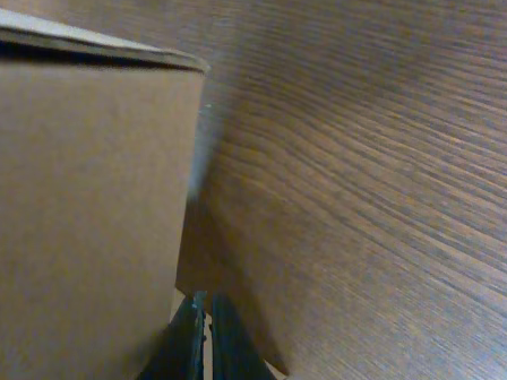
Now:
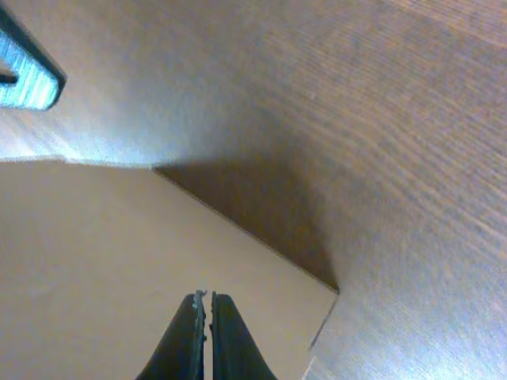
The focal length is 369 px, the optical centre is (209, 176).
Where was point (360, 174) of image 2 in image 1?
[275, 195]
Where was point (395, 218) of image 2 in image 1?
[326, 250]
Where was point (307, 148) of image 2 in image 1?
[215, 173]
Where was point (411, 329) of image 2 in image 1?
out of view
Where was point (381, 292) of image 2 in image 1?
[331, 356]
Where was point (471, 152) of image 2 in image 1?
[402, 137]
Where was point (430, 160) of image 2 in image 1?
[352, 160]
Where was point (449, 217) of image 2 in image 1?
[395, 239]
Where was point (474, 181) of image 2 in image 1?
[417, 180]
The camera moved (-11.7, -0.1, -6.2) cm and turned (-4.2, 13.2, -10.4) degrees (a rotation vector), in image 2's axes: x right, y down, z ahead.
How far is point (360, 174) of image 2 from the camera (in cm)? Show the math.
In image 1: (275, 195)
Lens distortion: small
With the camera's turn undone = (275, 195) rotated by (4.2, -13.2, 10.4) degrees = (188, 172)
Disparity in x = 188 - 360 = -172 px
Pixels from centre = 188 - 209 = -21 px
Depth = (focal length × move right - pixels from centre × move ahead) / disparity = (369 × (-11.7) - (-21) × (-6.2)) / (-172) = (-4317.3 - 130.2) / (-172) = -4447.5 / (-172) = 25.9 cm
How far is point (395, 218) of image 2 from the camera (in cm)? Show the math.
In image 1: (326, 250)
Lens distortion: small
With the camera's turn undone = (326, 250) rotated by (4.2, -13.2, 10.4) degrees = (225, 231)
Disparity in x = 225 - 395 = -170 px
Pixels from centre = 225 - 209 = 16 px
Depth = (focal length × move right - pixels from centre × move ahead) / disparity = (369 × (-11.7) - 16 × (-6.2)) / (-170) = (-4317.3 - (-99.2)) / (-170) = -4218.1 / (-170) = 24.8 cm
